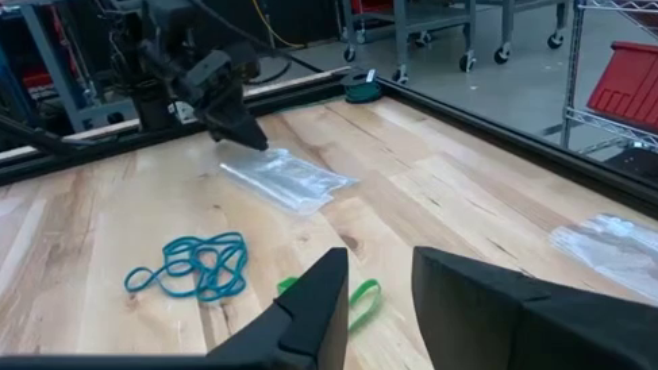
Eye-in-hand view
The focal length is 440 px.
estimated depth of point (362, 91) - 710 mm
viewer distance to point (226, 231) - 431 mm
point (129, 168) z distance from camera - 621 mm
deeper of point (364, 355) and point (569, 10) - point (569, 10)
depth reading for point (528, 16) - 3689 mm
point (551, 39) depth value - 3420 mm
